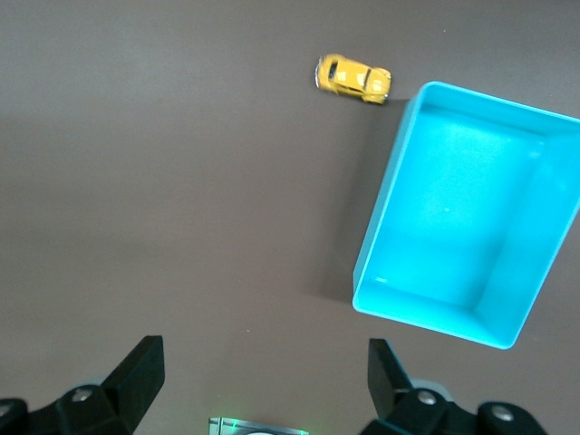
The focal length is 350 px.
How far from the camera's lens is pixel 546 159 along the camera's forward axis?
506 mm

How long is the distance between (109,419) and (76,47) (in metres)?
0.624

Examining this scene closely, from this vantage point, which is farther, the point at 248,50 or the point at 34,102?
the point at 34,102

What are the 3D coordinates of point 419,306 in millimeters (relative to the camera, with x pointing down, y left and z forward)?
(139, -201, 554)

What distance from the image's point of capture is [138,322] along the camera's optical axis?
0.647 metres

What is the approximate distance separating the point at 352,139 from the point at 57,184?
50.4 centimetres

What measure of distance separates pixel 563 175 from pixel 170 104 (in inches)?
22.59

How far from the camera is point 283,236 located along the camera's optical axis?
59.0cm

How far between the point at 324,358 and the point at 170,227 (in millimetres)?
361

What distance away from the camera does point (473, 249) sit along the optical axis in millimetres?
573

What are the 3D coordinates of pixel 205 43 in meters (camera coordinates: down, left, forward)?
(-0.267, 0.132, 0.529)

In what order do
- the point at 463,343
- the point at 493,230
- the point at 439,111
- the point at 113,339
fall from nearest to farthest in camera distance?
the point at 439,111 < the point at 493,230 < the point at 463,343 < the point at 113,339

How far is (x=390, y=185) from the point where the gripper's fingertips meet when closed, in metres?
0.350

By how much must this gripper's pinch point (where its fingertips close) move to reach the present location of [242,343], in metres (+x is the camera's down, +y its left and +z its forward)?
(0.170, 0.081, 0.479)

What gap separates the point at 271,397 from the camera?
2.182ft

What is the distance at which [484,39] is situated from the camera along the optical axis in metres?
0.503

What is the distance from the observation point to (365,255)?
0.503 meters

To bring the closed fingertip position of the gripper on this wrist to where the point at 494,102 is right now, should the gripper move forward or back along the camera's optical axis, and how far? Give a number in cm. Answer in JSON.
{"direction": "forward", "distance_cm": 26.6}

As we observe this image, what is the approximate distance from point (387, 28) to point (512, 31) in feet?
0.582

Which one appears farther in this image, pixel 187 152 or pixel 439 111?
pixel 187 152

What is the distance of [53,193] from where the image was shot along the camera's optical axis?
23.62 inches

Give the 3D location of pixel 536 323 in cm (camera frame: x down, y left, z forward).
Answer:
(18.0, -42.0, 59.5)

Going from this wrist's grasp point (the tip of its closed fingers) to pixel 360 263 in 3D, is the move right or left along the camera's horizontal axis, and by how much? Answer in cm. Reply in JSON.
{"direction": "right", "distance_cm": 11.4}

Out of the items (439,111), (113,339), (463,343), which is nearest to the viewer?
(439,111)

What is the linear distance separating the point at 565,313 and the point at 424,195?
32.0cm

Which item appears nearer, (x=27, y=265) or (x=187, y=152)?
(x=187, y=152)

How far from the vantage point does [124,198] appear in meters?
0.594
